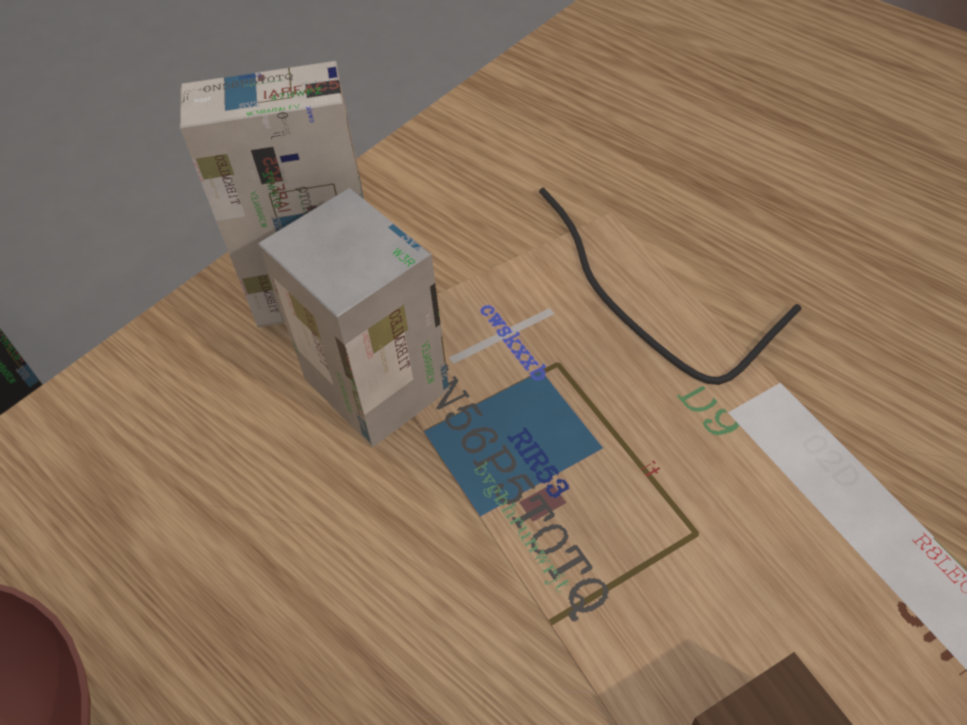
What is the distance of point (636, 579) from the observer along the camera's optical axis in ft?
1.629

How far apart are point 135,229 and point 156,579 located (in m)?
1.694

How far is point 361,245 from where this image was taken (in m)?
0.482

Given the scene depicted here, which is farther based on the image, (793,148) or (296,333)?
(793,148)

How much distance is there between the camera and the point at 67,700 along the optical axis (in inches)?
17.84

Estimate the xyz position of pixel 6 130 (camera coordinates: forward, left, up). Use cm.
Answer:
(227.4, 120.9, 58.7)

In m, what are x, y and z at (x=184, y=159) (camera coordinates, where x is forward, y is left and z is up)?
(2.177, 0.725, 0.494)

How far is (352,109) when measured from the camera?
2265mm

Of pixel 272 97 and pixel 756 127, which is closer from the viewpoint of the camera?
pixel 272 97

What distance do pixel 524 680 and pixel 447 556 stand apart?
0.082 metres

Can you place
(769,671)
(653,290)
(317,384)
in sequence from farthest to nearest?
1. (653,290)
2. (317,384)
3. (769,671)

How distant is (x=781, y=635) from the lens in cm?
47.4

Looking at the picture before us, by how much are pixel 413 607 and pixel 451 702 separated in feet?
0.184

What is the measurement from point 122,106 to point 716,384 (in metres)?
2.159

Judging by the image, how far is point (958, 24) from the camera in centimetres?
236.7

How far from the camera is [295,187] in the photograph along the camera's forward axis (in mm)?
529

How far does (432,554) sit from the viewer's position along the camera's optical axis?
0.513 metres
